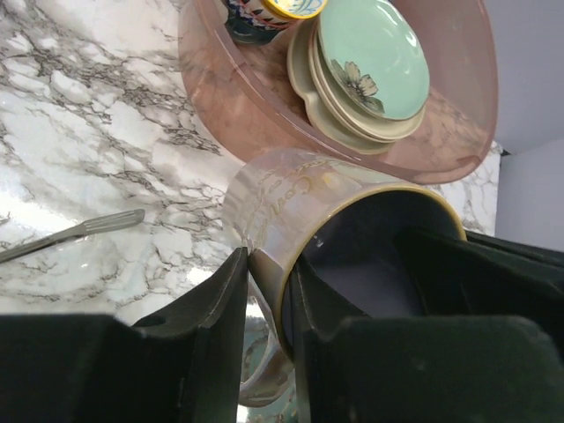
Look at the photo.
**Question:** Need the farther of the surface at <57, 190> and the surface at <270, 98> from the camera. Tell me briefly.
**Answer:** Looks like the surface at <57, 190>.

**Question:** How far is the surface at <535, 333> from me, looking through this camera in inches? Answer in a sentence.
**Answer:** The camera is 1.3 inches from the surface at <535, 333>.

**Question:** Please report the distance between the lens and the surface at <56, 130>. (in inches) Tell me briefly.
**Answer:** 13.1 inches.

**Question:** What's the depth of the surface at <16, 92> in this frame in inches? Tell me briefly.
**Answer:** Around 12.7 inches.

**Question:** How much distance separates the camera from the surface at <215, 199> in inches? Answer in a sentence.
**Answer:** It's 15.8 inches away.

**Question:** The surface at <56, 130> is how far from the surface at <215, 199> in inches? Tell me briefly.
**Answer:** About 6.7 inches, straight-line.

